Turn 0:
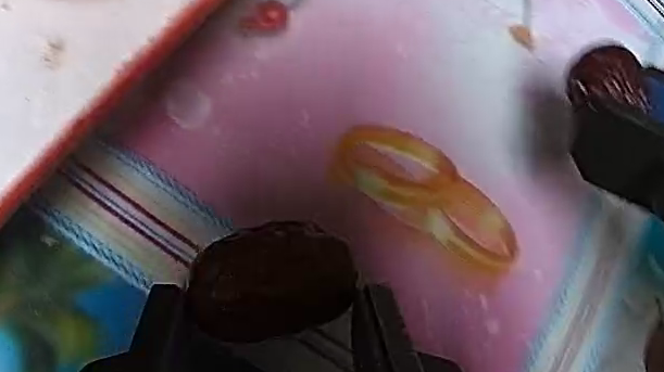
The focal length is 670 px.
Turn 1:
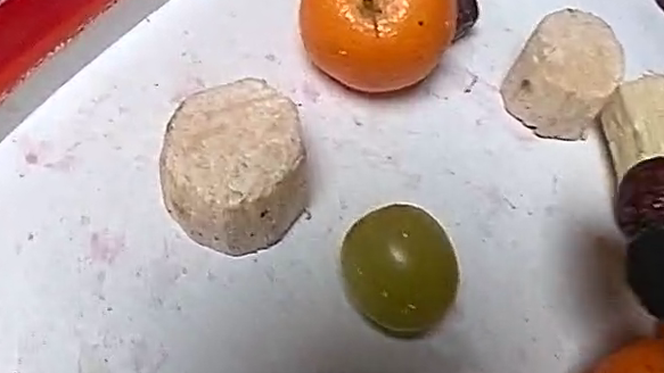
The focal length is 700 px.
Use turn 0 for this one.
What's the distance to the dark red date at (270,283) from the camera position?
11.7 cm

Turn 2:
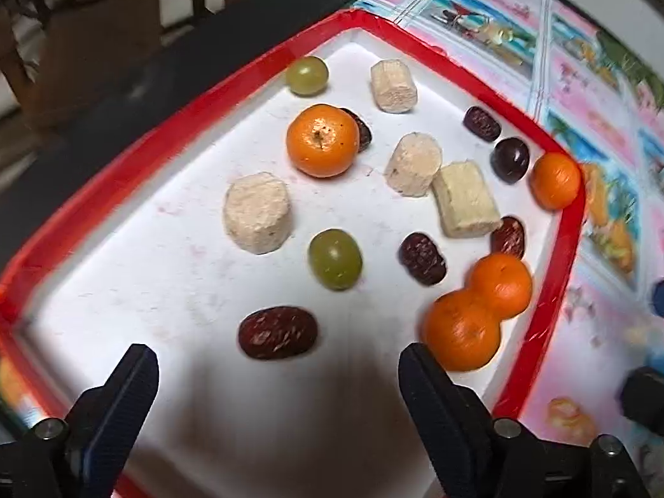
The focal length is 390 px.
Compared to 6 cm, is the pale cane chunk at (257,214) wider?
no

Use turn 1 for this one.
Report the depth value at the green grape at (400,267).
13.7 cm

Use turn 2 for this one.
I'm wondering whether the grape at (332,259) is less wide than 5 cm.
yes

